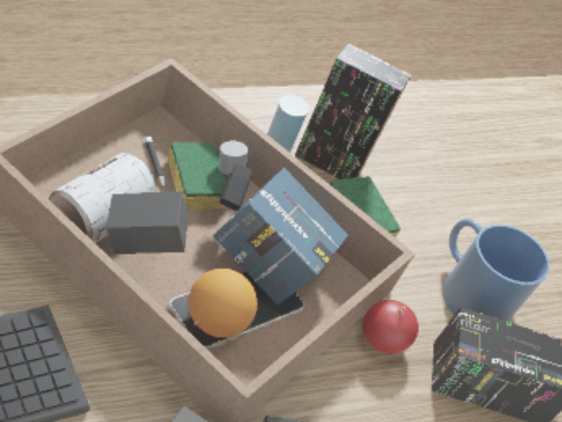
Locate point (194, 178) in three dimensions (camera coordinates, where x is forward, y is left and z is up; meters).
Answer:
(1.130, 0.105, 0.040)

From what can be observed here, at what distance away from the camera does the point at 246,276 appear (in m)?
1.082

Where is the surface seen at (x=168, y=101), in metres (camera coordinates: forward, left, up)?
(1.231, 0.149, 0.145)

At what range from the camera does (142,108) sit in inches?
47.56

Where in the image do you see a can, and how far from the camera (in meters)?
(98,191), 1.014 meters

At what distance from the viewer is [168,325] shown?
0.927m

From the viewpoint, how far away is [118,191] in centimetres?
102.8

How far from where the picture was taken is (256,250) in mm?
1032

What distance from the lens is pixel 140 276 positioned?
3.433 feet

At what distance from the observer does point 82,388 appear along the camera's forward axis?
0.918 metres

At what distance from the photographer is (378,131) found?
3.868 feet

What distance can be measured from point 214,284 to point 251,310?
4.9 centimetres
